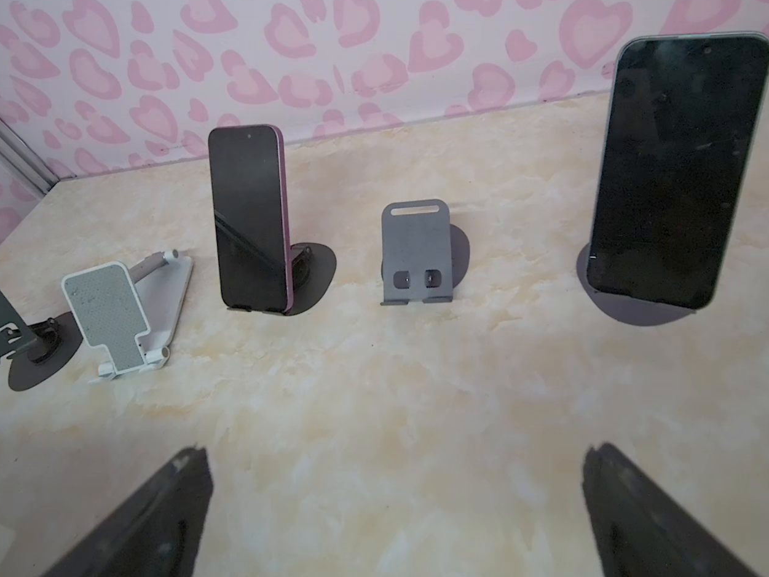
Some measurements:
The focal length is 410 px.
**Question:** Is a small rightward camera yaw a good way to centre the tall phone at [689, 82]?
**Answer:** yes

**Question:** To put the tall phone at the image centre by sliding the object itself, should it move right or left?
**Answer:** left

